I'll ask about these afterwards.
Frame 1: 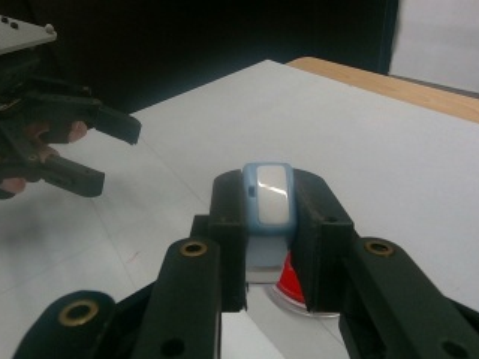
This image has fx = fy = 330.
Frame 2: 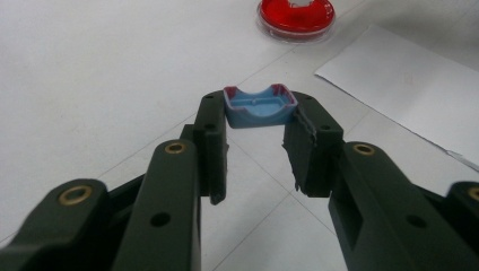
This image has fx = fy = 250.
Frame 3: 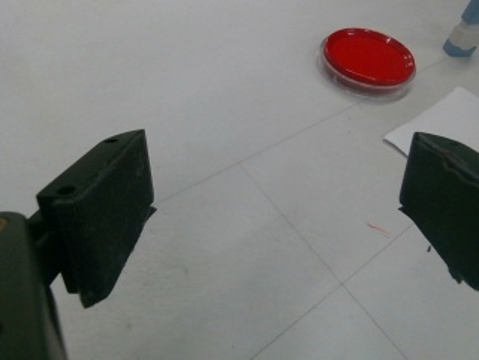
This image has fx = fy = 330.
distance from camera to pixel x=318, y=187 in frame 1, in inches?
3.6 in
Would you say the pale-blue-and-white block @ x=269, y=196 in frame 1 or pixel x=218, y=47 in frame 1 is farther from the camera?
Pixel x=218, y=47 in frame 1
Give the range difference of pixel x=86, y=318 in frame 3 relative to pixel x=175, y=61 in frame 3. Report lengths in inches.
-4.5 in
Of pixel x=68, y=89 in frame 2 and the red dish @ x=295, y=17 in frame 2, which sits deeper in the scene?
The red dish @ x=295, y=17 in frame 2
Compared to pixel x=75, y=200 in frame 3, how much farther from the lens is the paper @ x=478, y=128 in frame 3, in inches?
6.8 in
